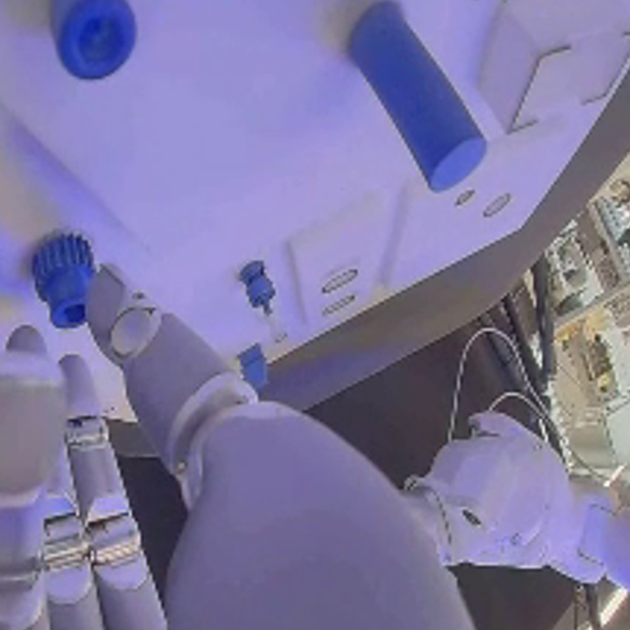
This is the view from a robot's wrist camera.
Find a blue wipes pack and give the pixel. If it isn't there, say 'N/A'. N/A
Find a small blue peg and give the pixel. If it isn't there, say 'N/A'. x=60, y=273
